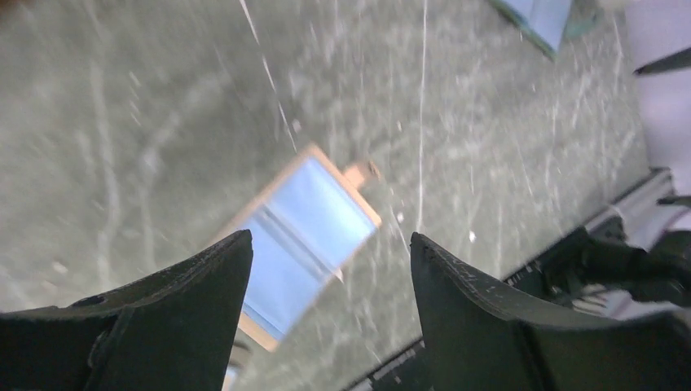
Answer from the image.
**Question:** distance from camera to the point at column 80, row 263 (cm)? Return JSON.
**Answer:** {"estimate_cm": 24.7}

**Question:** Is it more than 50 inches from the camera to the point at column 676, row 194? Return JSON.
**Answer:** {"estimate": false}

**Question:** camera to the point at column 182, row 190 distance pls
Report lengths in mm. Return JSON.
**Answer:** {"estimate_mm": 275}

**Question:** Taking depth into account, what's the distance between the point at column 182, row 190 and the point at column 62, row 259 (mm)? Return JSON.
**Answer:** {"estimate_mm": 91}

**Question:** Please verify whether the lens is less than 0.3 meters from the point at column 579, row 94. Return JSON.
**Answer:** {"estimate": false}

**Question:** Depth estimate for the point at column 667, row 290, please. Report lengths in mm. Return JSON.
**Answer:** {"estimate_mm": 396}

